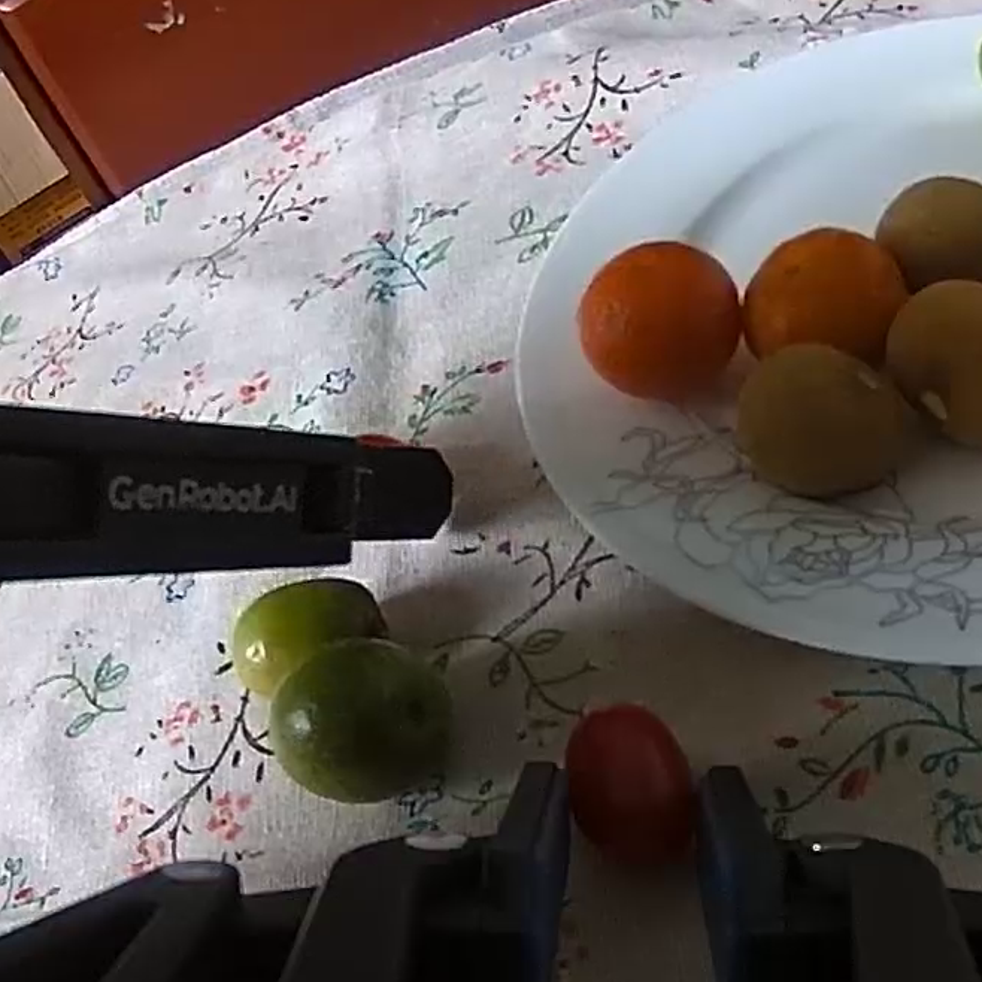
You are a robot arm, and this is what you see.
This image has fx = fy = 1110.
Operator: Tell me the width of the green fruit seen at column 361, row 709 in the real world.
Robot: 0.031m
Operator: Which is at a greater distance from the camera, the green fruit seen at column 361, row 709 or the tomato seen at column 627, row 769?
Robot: the green fruit
